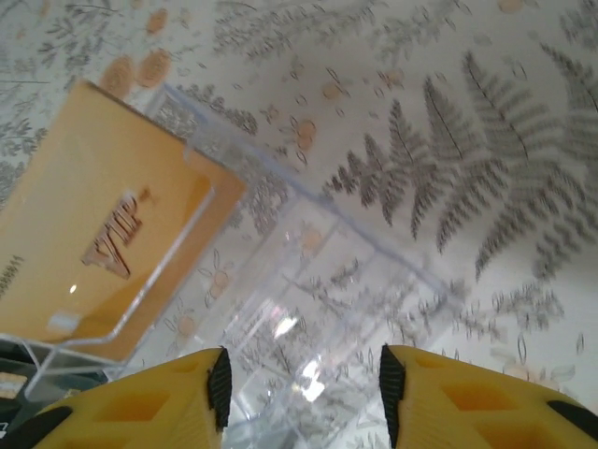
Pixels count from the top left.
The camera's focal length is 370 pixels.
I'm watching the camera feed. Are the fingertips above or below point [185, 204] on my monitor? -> Below
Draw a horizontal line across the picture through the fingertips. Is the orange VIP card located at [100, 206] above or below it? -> Above
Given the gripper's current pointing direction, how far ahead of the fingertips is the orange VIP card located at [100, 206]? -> 1.4 inches
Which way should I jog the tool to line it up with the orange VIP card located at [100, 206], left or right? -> Left
